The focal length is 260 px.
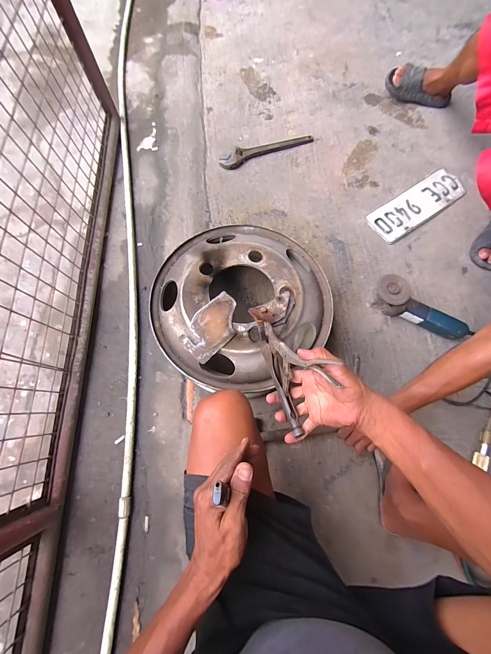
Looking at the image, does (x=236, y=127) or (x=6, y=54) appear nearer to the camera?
(x=6, y=54)

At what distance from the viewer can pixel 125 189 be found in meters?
0.94

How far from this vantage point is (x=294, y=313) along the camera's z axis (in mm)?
577

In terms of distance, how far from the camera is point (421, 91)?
3.492ft

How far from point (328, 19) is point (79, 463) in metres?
2.21

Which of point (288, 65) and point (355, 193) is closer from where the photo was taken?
point (355, 193)

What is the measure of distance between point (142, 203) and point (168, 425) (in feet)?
2.55

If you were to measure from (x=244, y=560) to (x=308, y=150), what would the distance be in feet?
4.12

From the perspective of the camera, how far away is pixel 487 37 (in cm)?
66.0

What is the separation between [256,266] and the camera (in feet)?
2.04

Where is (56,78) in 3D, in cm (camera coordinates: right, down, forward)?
(-52.7, -69.4, 71.9)

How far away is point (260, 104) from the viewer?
3.648ft

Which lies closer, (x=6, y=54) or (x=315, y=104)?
(x=6, y=54)

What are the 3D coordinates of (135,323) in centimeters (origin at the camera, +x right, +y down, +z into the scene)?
(-33.6, -1.1, 78.6)

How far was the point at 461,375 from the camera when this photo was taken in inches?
20.33

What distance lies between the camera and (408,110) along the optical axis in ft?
3.63

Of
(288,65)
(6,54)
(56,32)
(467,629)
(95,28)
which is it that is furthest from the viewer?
(95,28)

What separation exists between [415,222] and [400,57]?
0.95 metres

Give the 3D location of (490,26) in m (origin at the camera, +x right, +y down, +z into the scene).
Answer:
(0.621, -0.761, 0.652)

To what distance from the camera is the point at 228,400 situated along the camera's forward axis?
44.1cm

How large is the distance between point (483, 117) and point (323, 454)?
112.1cm

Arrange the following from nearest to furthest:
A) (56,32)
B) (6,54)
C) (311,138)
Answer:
1. (6,54)
2. (56,32)
3. (311,138)

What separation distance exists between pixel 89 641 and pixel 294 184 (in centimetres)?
141.4
